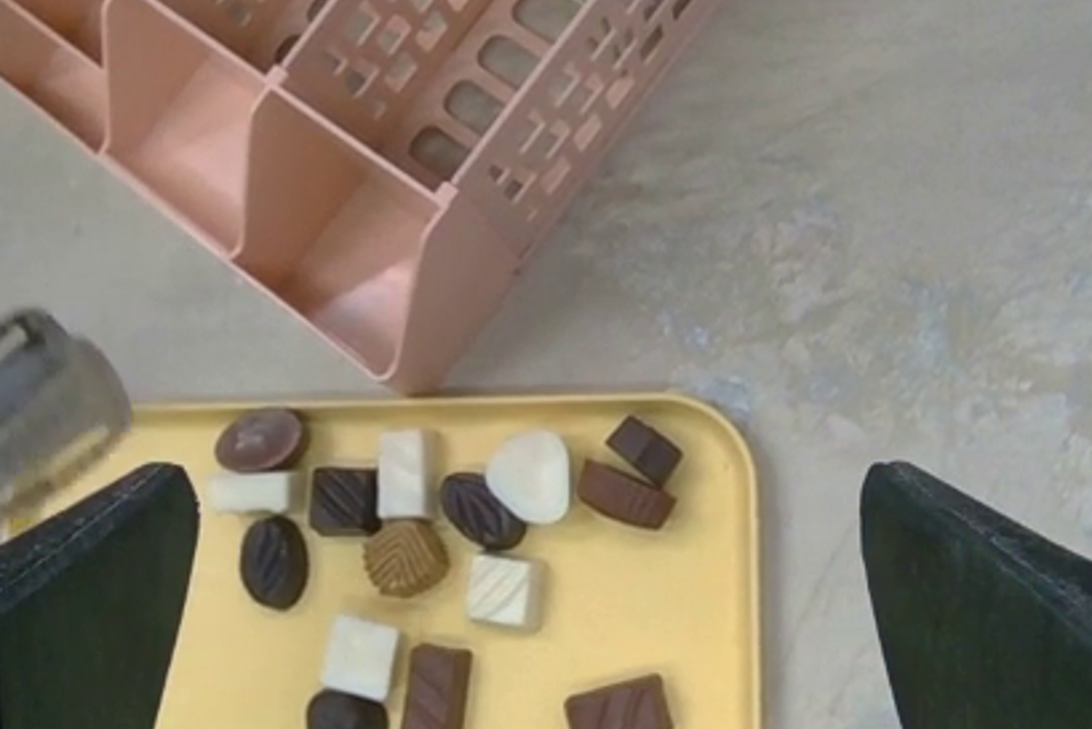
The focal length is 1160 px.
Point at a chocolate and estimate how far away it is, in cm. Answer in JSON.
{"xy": [620, 714], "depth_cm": 40.3}
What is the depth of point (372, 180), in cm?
47.8
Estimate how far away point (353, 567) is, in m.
0.450
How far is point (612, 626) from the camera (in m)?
0.421
